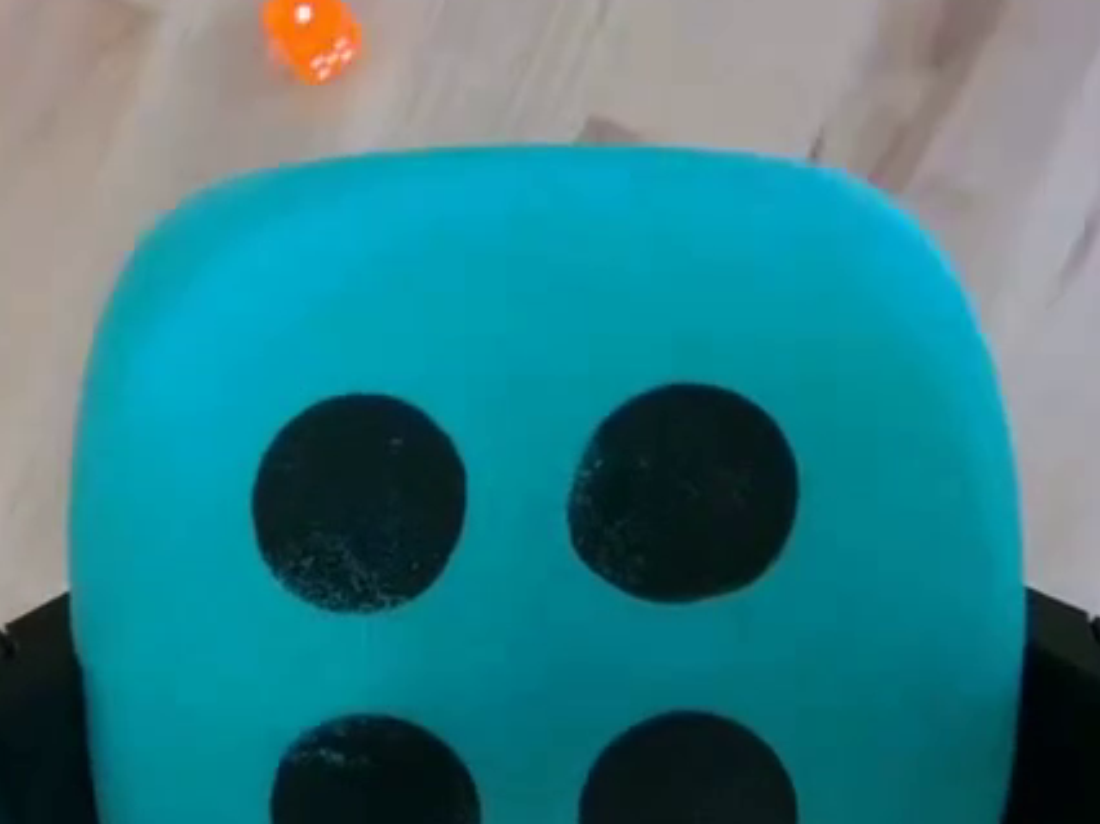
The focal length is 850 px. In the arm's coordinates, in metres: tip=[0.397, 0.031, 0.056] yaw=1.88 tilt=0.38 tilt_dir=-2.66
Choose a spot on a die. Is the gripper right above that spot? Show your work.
Die: pixel (313, 27)
Spot straight below the gripper: (543, 567)
Error right in the picture ~ -0.042 m
Error up in the picture ~ 0.094 m
Picture right, in the arm's axes = (cos(yaw), sin(yaw)) = (cos(1.88), sin(1.88)) = (-0.304, 0.953)
Picture up, in the arm's axes = (-sin(yaw), cos(yaw)) = (-0.953, -0.304)
Move = error right * picture right + error up * picture up = -0.042 * (-0.304, 0.953) + 0.094 * (-0.953, -0.304) = (-0.077, -0.069) m
Target = tip + move = (0.397, 0.031) + (-0.077, -0.069) = (0.320, -0.038) m
Length of the move = sqrt((-0.077)**2 + (-0.069)**2) = 0.103 m
Lined up (within 0.02 m)? 0.103 >= 0.02, so no
